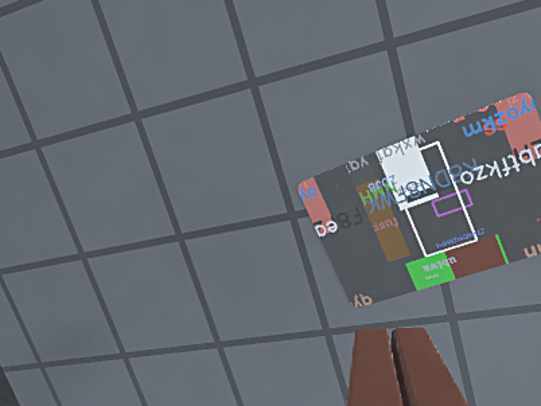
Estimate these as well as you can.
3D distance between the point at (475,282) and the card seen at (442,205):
0.03 m
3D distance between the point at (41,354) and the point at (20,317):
0.02 m
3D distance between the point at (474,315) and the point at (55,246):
0.18 m
